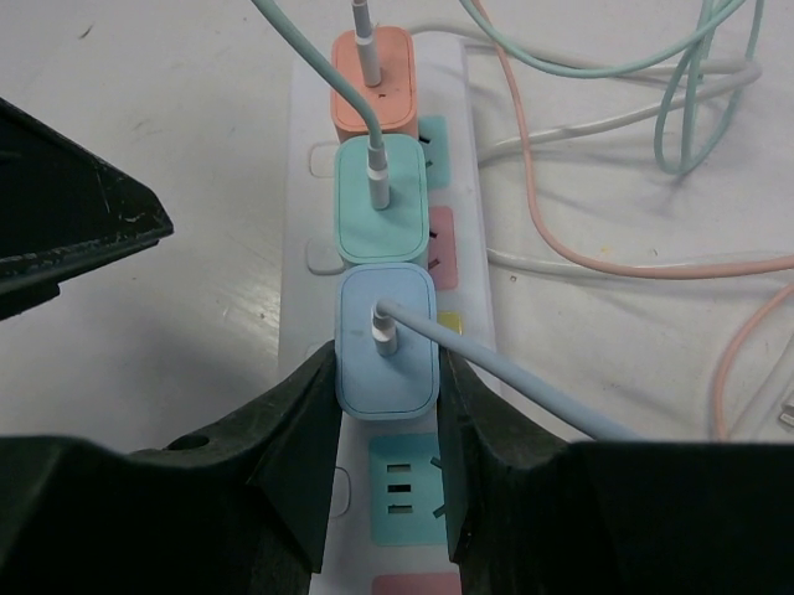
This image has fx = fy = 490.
**Question:** how far sideways is the power strip at [360, 564] from the tool tip
(Unit: centimeters)
**Answer:** left: 0.9

**Question:** does the gripper's pointing line pass within 1.9 cm of the teal charger at [392, 234]
Return a boolean.
**Answer:** false

**Question:** Tool tip moves 2.6 cm along its heading. Still short of the orange charger at [392, 99] afterwards? Return a boolean.
**Answer:** true

